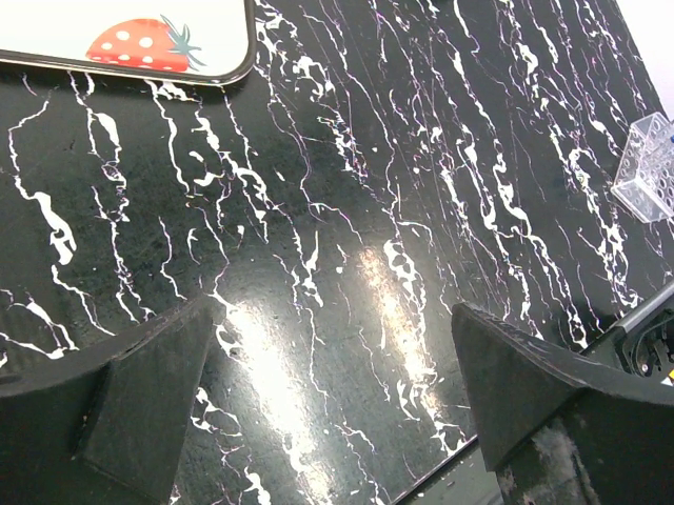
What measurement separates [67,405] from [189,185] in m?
0.274

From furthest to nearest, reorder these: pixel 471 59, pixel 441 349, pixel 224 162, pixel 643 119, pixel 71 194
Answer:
pixel 643 119 → pixel 471 59 → pixel 441 349 → pixel 224 162 → pixel 71 194

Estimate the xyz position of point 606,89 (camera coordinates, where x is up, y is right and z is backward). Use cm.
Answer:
(23.8, 38.2, -58.0)

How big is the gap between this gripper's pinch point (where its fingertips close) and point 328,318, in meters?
0.201

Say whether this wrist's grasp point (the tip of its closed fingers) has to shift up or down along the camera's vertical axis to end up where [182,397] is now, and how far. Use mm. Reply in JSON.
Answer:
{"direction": "down", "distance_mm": 22}

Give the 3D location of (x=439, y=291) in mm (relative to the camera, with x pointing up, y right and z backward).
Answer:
(-35, 98, -398)

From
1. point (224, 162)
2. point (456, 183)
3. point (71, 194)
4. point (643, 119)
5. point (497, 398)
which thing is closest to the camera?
point (497, 398)

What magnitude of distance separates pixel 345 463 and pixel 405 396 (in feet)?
0.252

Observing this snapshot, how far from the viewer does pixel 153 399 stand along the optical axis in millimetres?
101

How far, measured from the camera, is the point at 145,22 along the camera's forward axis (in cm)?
32.5

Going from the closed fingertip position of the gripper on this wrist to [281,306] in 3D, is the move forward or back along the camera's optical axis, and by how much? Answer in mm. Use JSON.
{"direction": "forward", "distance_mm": 183}

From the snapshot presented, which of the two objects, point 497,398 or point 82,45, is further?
point 82,45

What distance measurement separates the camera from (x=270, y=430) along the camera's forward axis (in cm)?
31.1

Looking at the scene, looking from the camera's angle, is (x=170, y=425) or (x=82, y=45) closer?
(x=170, y=425)

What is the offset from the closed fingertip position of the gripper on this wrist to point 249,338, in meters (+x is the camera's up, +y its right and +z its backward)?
(-0.044, -0.067, -0.168)

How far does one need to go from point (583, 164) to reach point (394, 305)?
1.144ft

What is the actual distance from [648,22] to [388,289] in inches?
26.56

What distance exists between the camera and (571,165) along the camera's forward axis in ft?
1.696

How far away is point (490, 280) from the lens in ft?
1.403

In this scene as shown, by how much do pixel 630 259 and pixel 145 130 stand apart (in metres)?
0.582

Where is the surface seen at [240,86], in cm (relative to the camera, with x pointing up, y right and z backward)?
(14.7, -8.5, -35.3)

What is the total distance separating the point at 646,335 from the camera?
0.490m

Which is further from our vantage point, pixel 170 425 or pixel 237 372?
pixel 237 372

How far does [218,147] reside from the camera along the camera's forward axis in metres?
0.335

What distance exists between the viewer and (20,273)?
26.5 cm

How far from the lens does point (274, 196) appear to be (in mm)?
347

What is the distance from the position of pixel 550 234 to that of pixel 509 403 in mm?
433
